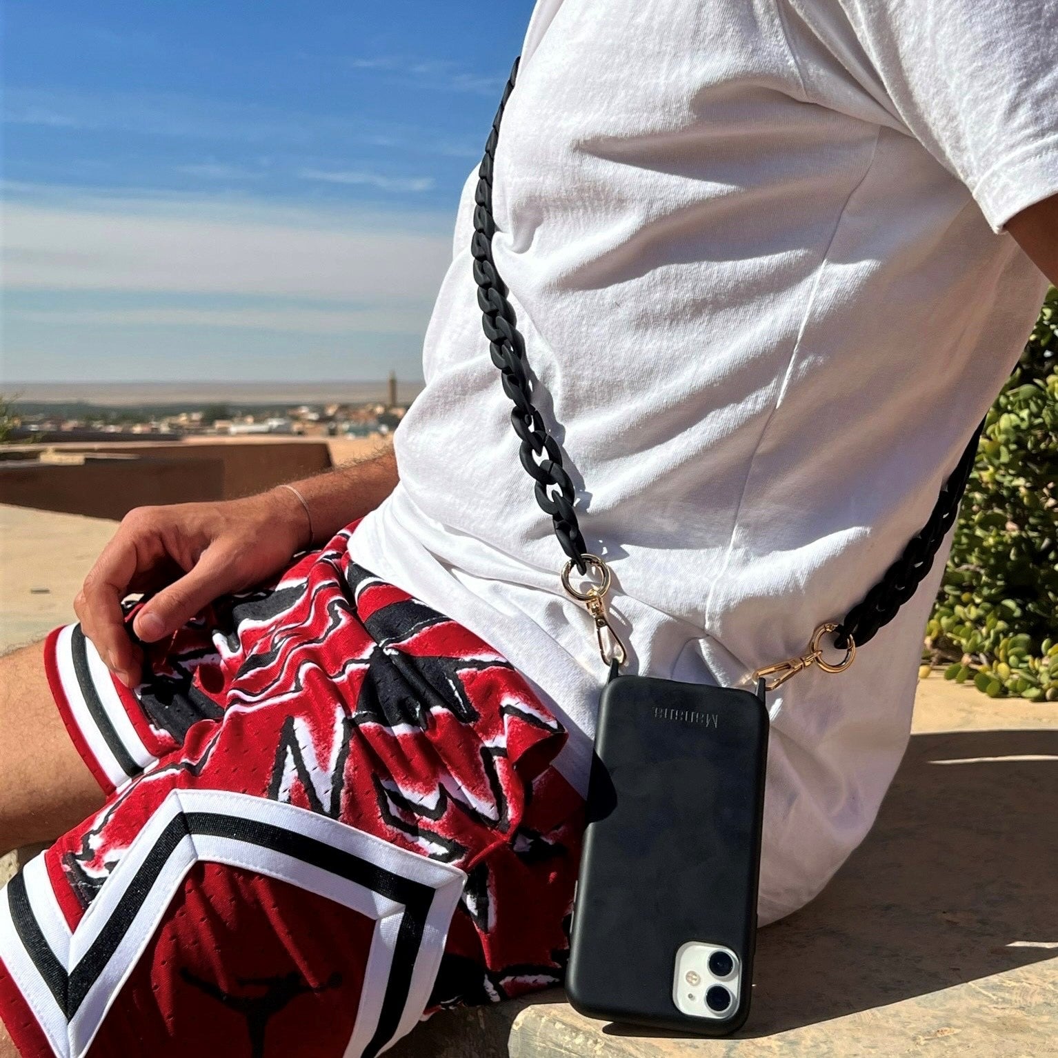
Of the two, the smartphone and the thin gold bracelet, which one is farther back? thin gold bracelet
Who's farther from the camera here, the point at [1039, 201] or the gold clasp seen at [596, 608]? gold clasp seen at [596, 608]
Where along the depth axis is the point at [694, 325], counting from the camera? I need it in centimeters. 82.0
Not the pixel distance, the real one: how far is the thin gold bracelet seen at [306, 512] from the gold clasp seen at [596, 608]? I need it in centimeters. 28.9
What's the range from the camera to the point at [552, 828]? I need it in centimeters. 83.6
Where along the depth axis is the point at [587, 598], counting from the camera? I need it in centimeters. 83.3
distance from the point at [552, 828] to the smartphone seen at [671, 857]? I need it in centimeters. 5.8
